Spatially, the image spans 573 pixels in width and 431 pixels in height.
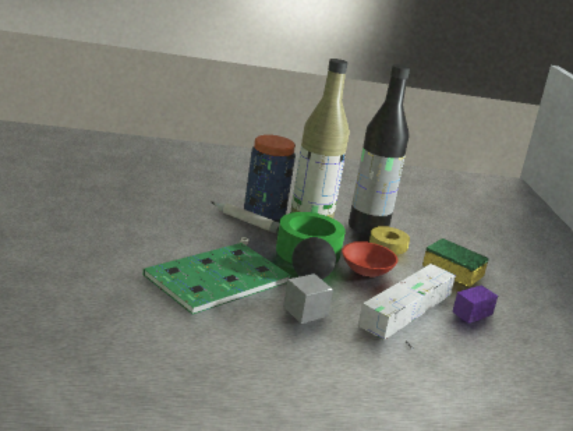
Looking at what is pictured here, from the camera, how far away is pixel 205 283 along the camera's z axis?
1090 mm

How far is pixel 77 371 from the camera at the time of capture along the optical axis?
2.950 ft

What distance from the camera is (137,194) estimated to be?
135.7 centimetres

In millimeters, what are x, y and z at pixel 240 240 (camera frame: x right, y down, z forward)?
(-73, 40, 1237)

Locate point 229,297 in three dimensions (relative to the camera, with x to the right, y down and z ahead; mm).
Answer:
(-78, 114, 1072)

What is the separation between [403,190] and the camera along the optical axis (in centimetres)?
156.1

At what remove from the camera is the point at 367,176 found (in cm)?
129.9

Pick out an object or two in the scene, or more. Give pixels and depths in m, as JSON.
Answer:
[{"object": "sponge", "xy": [456, 261], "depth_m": 1.208}, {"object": "bottle", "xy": [322, 148], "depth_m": 1.231}, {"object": "box", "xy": [405, 301], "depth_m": 1.061}, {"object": "block", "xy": [307, 297], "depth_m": 1.030}]

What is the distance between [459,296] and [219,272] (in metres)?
0.357

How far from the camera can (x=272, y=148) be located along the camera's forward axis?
1270 mm

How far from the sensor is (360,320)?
1.052 meters

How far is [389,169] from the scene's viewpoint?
128.4cm

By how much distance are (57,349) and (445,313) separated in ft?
1.769
